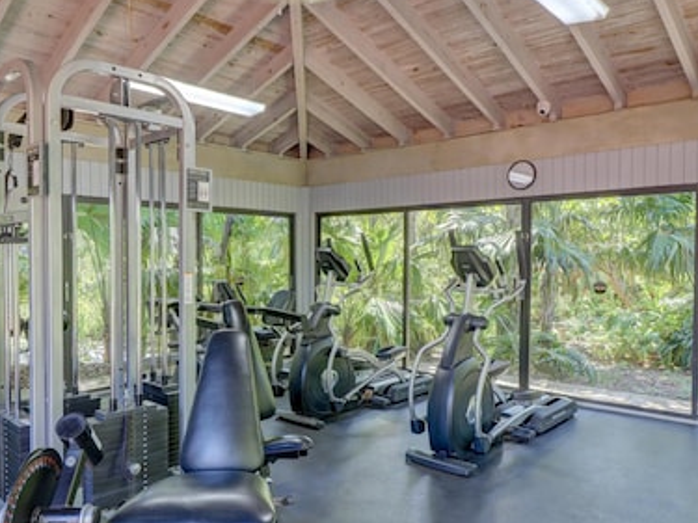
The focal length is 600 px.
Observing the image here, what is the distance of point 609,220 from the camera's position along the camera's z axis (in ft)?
19.7

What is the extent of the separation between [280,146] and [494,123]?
9.28 feet

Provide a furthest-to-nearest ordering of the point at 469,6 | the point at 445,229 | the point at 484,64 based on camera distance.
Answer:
the point at 445,229 → the point at 484,64 → the point at 469,6

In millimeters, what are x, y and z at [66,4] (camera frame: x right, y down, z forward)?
(-2261, -2044, 4790)

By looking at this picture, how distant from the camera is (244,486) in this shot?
221 centimetres

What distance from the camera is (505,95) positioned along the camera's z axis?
6.33 m

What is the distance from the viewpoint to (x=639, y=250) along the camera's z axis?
5.82m

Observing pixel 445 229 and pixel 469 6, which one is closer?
pixel 469 6

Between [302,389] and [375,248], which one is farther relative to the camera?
[375,248]

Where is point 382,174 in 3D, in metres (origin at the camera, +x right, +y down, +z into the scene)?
(0.41, -1.08, 7.52)

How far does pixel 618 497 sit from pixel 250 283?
16.5 ft

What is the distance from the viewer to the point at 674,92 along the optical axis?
5516 millimetres

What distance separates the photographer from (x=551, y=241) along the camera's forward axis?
20.6 ft

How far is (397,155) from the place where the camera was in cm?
742

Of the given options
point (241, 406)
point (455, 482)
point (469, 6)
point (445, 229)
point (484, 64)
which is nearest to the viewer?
point (241, 406)

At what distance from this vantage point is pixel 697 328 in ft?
17.7

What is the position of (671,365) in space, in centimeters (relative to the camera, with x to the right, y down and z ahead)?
(298, 97, 563)

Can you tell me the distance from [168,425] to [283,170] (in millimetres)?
5376

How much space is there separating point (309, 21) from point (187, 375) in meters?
3.96

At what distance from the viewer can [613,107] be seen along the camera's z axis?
229 inches

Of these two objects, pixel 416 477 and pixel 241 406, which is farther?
pixel 416 477

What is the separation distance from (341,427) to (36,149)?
3.48 m

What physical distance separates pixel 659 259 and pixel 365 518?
3939 millimetres
